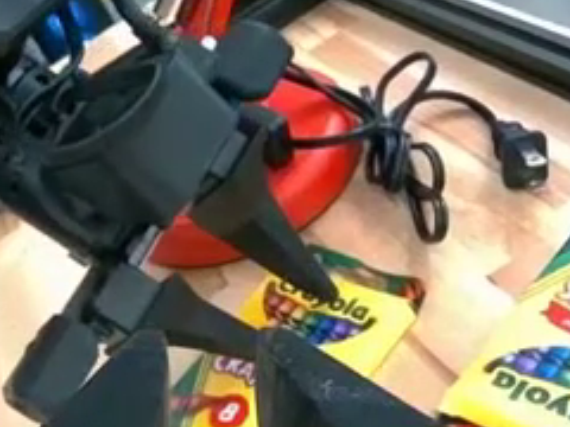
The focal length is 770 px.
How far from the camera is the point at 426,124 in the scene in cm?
43.3

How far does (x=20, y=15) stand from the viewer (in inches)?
8.17

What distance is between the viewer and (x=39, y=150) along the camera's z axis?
26.4cm

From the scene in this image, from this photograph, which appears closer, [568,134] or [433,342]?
[433,342]

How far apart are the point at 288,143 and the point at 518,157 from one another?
108 mm

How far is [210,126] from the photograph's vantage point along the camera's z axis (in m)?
0.25

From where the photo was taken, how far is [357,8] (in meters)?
0.55

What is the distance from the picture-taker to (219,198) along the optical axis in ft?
1.06

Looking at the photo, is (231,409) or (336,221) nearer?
(231,409)

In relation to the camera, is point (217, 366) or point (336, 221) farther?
point (336, 221)

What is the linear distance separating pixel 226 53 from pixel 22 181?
4.01 inches

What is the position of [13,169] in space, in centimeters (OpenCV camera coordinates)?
(-9.7, -1.6, 26.5)

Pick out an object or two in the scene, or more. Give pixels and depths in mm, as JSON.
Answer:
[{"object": "box", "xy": [214, 418], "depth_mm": 320}]

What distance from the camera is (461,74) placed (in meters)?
0.45

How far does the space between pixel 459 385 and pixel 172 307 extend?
0.11m

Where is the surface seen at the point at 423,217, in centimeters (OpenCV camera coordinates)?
(6.3, 0.2, 38.0)

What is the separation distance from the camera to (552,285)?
317mm

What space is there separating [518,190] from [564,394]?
11.8cm
